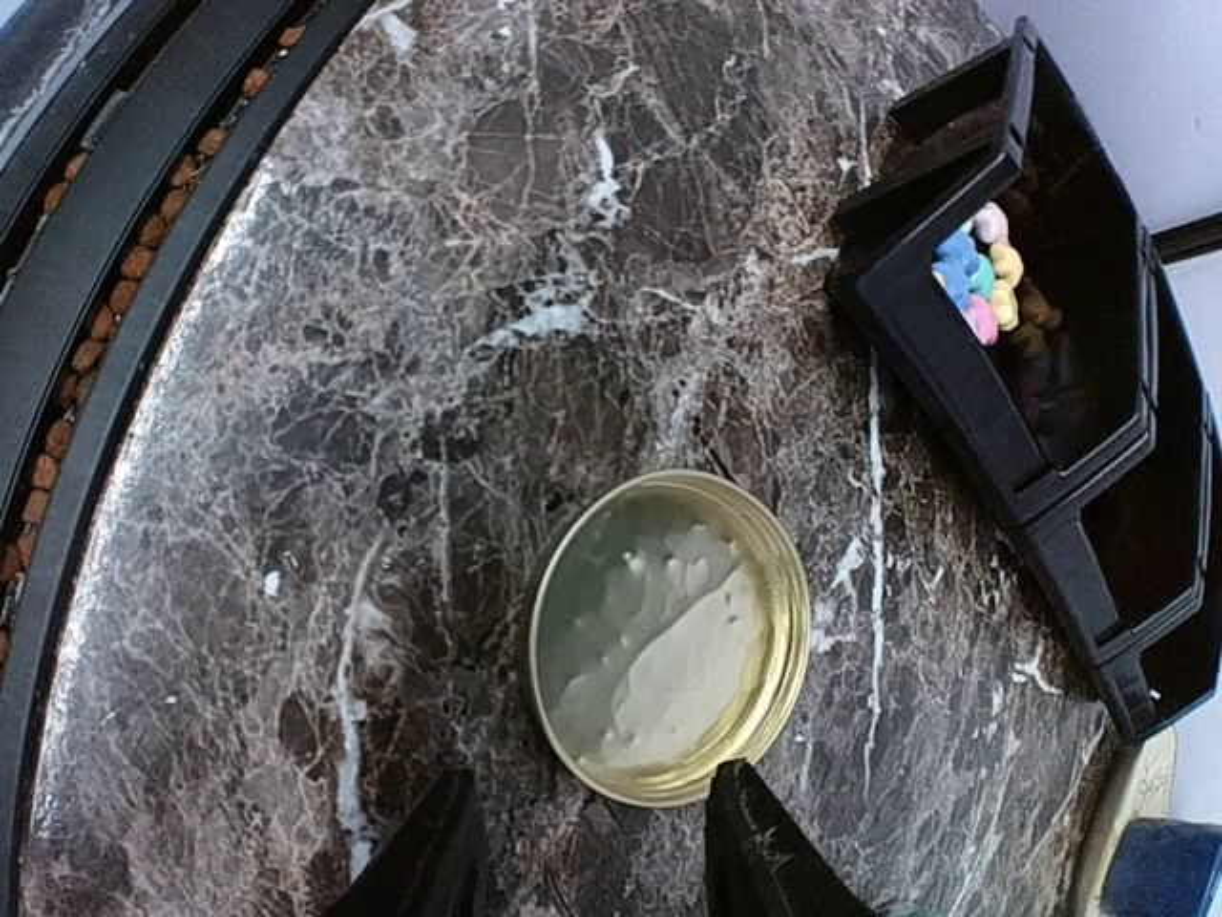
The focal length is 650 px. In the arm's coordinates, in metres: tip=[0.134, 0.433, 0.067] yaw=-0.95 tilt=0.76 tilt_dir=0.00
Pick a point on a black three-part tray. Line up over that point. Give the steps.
Black three-part tray: at (1083, 438)
Where the gripper would land: (481, 717)
Offset right in the picture ≈ 0.201 m
Offset up in the picture ≈ 0.074 m
Picture right, in the arm's axes = (cos(yaw), sin(yaw)) = (cos(-0.95), sin(-0.95)) = (0.582, -0.813)
Picture up, in the arm's axes = (-sin(yaw), cos(yaw)) = (0.813, 0.582)
Move = offset right · picture right + offset up · picture up = 0.201 · (0.582, -0.813) + 0.074 · (0.813, 0.582) = (0.177, -0.120) m
Target = tip + move = (0.134, 0.433) + (0.177, -0.120) = (0.311, 0.313) m
Distance to move = √(0.177² + (-0.120)²) = 0.214 m
Lined up to begin with (within 0.02 m)? 0.214 ≥ 0.02, so no
